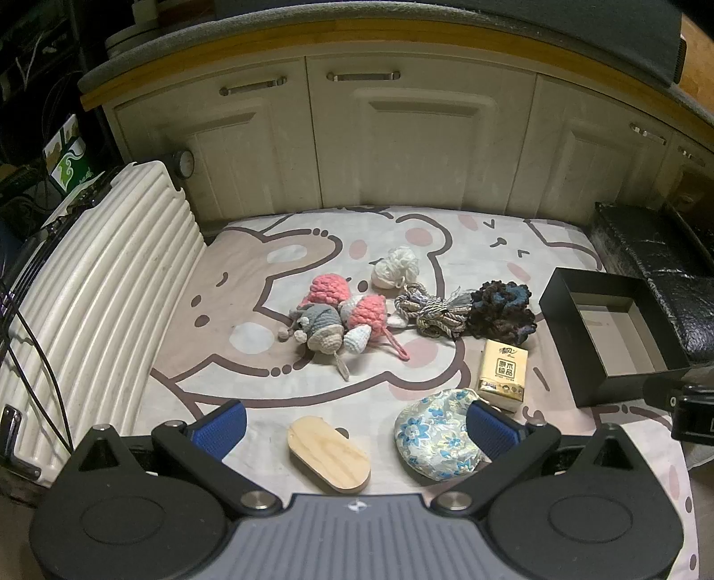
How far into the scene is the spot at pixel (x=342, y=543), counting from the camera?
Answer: 4.9 cm or so.
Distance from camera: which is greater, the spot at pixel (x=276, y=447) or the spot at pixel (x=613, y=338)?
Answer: The more distant is the spot at pixel (x=613, y=338).
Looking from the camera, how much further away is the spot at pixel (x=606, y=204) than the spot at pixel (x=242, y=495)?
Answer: The spot at pixel (x=606, y=204) is 42.3 cm farther back.
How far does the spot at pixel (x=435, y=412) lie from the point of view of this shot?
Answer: Maybe 30.6 cm.
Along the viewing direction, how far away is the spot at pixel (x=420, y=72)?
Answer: Depth: 37.1 cm.
